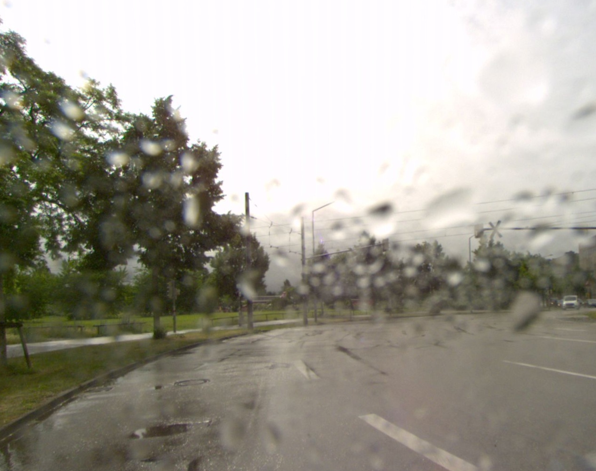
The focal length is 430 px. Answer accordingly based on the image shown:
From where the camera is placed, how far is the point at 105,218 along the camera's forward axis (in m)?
19.9

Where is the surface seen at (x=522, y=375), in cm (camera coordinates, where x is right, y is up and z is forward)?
(445, -274, 773)

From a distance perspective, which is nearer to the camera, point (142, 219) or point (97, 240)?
point (142, 219)

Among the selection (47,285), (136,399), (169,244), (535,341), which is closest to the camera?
(136,399)

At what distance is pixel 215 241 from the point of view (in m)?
20.7

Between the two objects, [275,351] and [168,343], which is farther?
[168,343]

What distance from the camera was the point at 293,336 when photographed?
21826 millimetres

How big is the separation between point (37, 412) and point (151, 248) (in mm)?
11723

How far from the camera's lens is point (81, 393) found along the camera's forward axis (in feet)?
27.8

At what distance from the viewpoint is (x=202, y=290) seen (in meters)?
69.9

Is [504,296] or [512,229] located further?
[504,296]

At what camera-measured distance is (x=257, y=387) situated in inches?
329

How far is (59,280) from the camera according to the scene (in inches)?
2444

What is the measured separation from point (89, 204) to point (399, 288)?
42.8 meters

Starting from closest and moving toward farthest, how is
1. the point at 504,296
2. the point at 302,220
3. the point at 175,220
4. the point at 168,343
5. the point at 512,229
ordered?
1. the point at 175,220
2. the point at 168,343
3. the point at 512,229
4. the point at 302,220
5. the point at 504,296

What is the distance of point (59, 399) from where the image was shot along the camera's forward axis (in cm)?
799

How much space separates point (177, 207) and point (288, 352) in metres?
7.51

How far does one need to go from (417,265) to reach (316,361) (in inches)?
1638

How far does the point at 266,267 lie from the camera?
44.3m

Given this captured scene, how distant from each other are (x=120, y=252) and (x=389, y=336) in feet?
43.3

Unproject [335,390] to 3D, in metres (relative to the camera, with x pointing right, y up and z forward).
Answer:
(0.71, -2.87, 7.62)

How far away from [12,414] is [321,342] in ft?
38.4

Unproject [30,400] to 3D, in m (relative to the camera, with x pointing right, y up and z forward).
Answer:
(-4.64, -2.94, 7.82)
